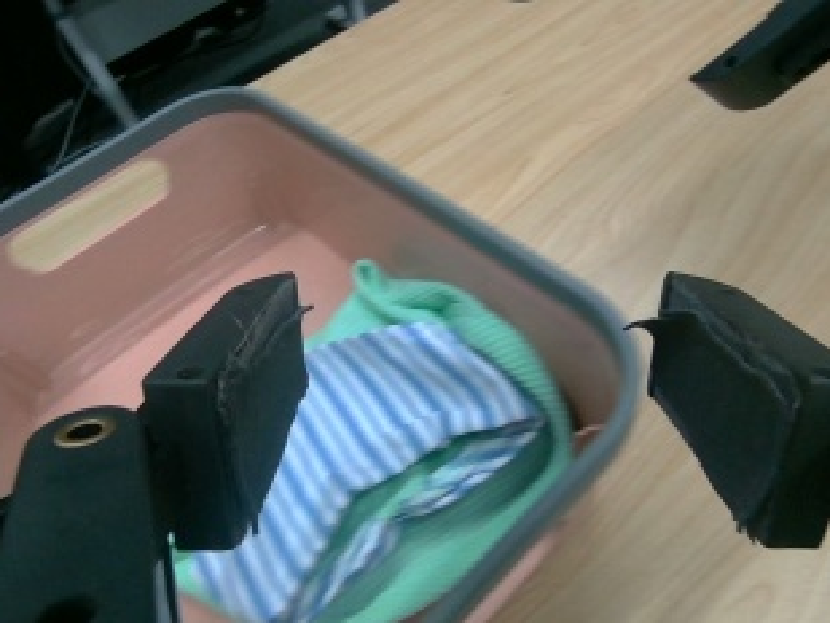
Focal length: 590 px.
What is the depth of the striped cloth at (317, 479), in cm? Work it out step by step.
True size ≈ 13.1 cm
Edges: (196, 577), (474, 354)
Apparent size = √((474 − 196)² + (577 − 354)²) = 356 px
Distance from the camera = focal length × true size ÷ apparent size = 590 × 13.1 ÷ 356 = 21.7 cm
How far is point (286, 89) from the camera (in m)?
0.457
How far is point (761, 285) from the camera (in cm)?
27.8
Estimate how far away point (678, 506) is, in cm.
22.4
